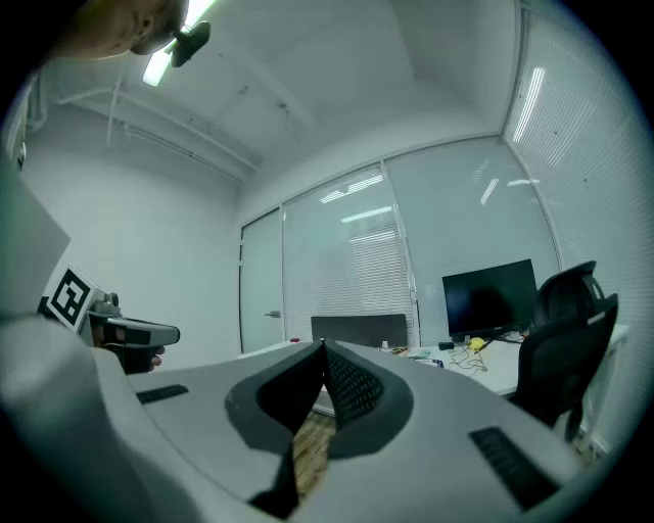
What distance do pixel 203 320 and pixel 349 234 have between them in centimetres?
204.6

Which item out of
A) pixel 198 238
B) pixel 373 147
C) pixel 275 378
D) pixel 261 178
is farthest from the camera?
pixel 261 178

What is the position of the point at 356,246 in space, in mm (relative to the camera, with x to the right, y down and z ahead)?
(239, -134, 1262)

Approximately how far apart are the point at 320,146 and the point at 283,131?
706 mm

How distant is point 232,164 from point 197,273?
1.827m

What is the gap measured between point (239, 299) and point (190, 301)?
2.145 ft

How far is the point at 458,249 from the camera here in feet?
2.855

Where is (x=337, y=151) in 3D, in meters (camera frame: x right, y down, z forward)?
(0.116, -1.243, 1.504)

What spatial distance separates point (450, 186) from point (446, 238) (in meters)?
0.433

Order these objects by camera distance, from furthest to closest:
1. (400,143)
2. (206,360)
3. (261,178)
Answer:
(261,178), (206,360), (400,143)

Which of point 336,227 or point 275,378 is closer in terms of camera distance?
point 275,378

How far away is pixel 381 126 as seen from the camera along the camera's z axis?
1282 millimetres

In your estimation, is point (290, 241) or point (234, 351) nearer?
point (290, 241)

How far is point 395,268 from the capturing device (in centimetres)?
108.0

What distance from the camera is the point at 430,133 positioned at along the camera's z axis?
1024 mm

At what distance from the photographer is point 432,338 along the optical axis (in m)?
0.862

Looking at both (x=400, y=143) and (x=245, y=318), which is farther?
(x=245, y=318)

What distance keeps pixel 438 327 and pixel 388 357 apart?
3.645 feet

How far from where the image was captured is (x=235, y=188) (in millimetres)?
2358

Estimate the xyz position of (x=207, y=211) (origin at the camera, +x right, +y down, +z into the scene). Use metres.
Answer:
(-1.756, -0.750, 1.879)

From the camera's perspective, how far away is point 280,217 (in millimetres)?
1739

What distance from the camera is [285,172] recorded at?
1.872 metres

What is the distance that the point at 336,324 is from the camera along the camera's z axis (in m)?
1.195
